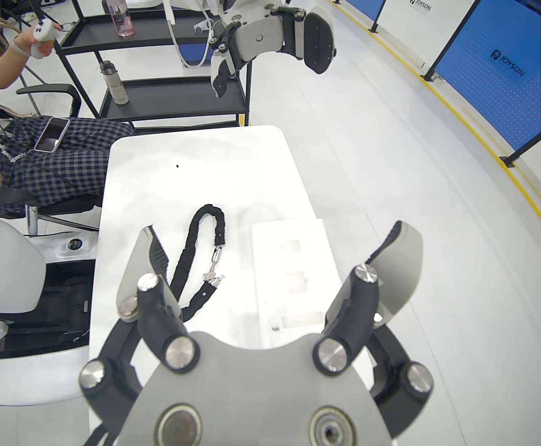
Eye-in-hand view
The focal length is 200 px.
I need to know if the point at (343, 12) is closer than 200 centimetres to the camera.
(A) Yes
(B) No
Answer:
B
I need to know if the point at (259, 141) is closer than 39 centimetres to the camera.
(A) Yes
(B) No
Answer:
B
I need to know if the point at (143, 57) is closer than 480 centimetres to the camera.
(A) Yes
(B) No
Answer:
A
I need to know if the point at (361, 85) is closer than 500 centimetres to the camera.
(A) Yes
(B) No
Answer:
A
I need to know if the point at (437, 186) is closer than 360 centimetres to the camera.
(A) No
(B) Yes
Answer:
B
I need to know if the point at (408, 23) is closer than 100 centimetres to the camera.
(A) Yes
(B) No
Answer:
B
